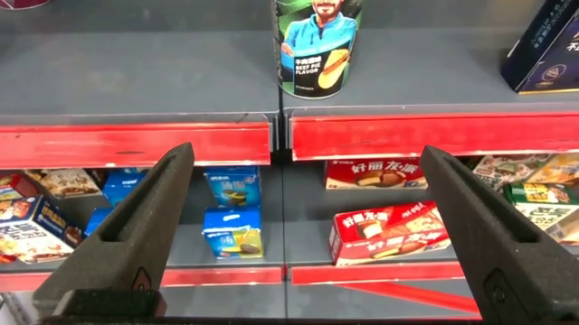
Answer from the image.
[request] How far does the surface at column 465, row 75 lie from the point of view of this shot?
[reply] ~29 centimeters
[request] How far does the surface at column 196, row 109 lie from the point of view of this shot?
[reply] ~26 centimeters
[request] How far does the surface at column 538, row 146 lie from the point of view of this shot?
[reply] ~27 centimeters
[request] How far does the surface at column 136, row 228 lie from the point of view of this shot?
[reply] ~8 centimeters
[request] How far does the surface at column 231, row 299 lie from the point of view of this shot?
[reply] ~65 centimeters
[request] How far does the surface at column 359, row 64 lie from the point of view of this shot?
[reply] ~30 centimeters
